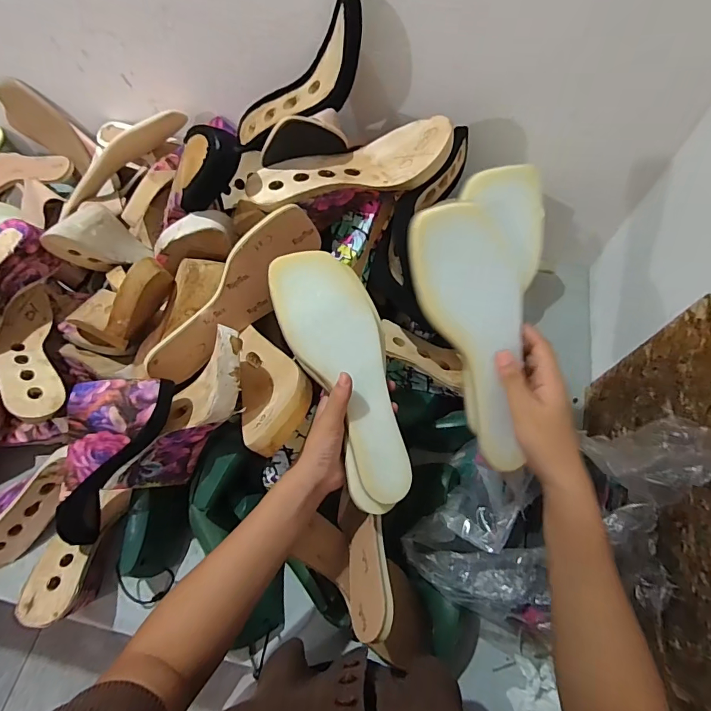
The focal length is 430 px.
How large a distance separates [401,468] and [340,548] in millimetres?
150

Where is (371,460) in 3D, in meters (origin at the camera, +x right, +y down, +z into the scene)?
(0.015, 0.099, 0.402)

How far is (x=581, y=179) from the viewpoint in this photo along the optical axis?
60.8 centimetres

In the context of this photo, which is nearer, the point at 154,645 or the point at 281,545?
the point at 154,645

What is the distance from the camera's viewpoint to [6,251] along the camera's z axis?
538mm

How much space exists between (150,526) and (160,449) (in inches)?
4.73

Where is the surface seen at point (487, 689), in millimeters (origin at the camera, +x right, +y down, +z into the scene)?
(153, 387, 493)

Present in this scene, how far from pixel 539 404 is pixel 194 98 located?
2.101 ft

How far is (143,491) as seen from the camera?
51.2 cm

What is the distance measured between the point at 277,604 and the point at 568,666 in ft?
1.10

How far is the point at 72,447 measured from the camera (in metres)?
0.44

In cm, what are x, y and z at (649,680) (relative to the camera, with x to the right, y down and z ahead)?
(21.0, 23.2, 30.3)

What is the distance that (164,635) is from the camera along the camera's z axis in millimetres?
333

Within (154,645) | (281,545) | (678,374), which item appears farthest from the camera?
(678,374)

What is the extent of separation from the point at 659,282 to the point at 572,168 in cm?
19.6

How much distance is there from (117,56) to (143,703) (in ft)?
2.46

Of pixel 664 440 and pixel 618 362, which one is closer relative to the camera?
pixel 664 440

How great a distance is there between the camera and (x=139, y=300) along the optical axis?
1.508 ft

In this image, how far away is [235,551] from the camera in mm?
374

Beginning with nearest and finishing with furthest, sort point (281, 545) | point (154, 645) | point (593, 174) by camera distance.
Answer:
1. point (154, 645)
2. point (281, 545)
3. point (593, 174)

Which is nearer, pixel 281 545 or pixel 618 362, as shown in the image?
pixel 281 545

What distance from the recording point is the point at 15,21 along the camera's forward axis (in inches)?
23.44

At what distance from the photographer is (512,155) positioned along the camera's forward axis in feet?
1.95
